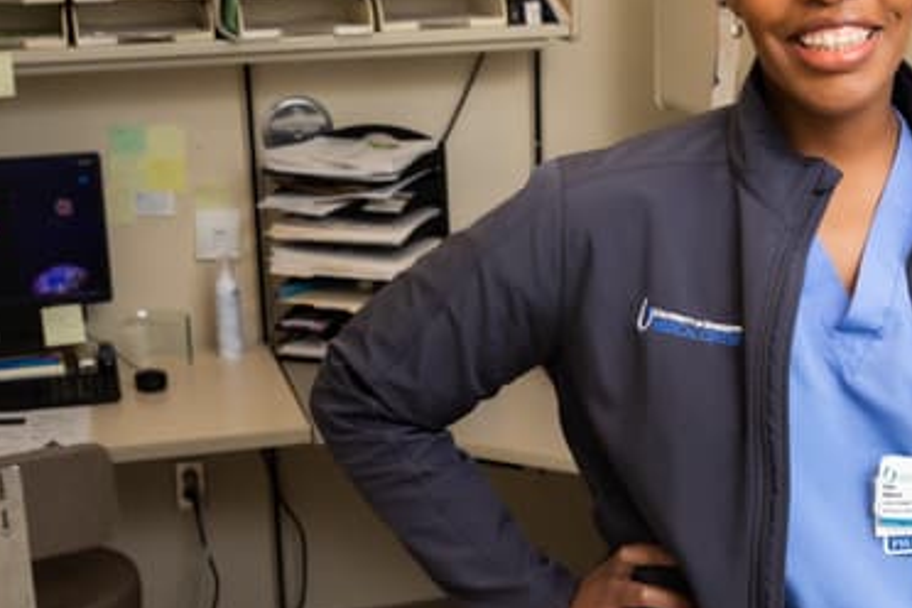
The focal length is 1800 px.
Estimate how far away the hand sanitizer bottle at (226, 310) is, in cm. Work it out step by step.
Endpoints: (224, 259), (231, 361)
Physical size ≈ 20.8 cm
Apparent size = √((231 − 224)² + (361 − 259)²) = 102 px
Distance = focal length × physical size / apparent size = 1800 × 20.8 / 102 = 367.1 cm
